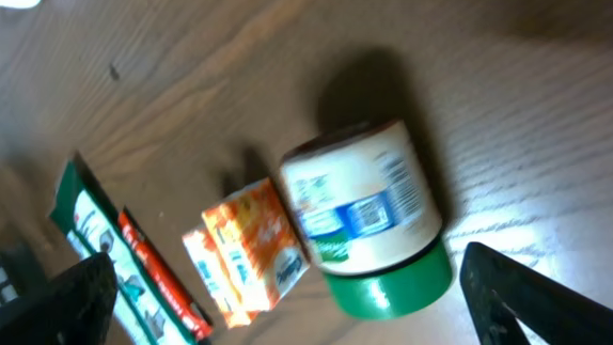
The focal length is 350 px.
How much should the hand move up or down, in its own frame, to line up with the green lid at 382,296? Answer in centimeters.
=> down by 5.6 centimeters
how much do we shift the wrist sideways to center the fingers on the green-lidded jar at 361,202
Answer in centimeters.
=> right by 3.5 centimeters
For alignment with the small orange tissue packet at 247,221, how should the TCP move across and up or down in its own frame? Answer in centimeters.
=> left by 2.2 centimeters, then down by 6.2 centimeters
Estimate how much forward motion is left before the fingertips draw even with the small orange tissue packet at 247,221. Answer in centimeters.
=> roughly 11.1 centimeters
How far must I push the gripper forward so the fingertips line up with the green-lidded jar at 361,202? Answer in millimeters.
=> roughly 59 millimeters
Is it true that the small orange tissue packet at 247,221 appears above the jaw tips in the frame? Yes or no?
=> yes
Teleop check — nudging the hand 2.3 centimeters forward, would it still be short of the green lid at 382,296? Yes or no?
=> yes
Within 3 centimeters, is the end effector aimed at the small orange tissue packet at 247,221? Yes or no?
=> no
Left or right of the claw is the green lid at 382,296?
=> right
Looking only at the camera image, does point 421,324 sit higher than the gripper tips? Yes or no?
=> no
